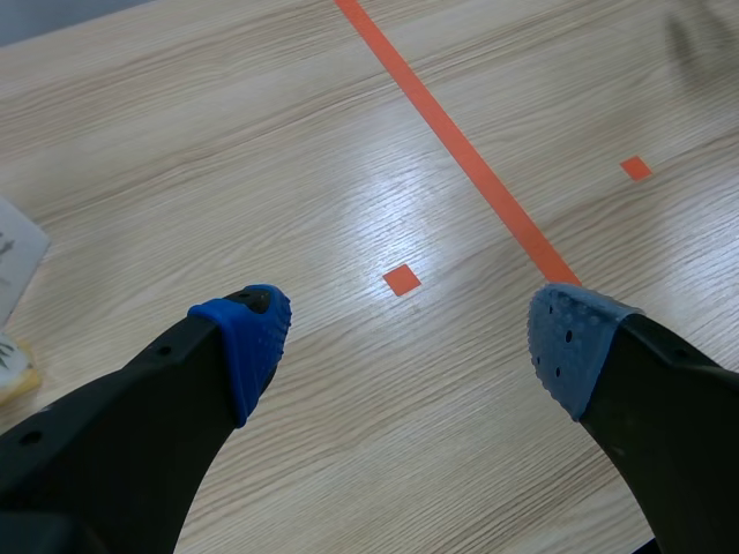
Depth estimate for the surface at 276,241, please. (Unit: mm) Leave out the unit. 337
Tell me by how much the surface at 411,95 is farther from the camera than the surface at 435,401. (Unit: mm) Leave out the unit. 110
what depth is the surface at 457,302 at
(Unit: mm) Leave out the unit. 316
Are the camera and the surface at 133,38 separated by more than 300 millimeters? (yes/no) yes
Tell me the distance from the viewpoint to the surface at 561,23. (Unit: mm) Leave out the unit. 439
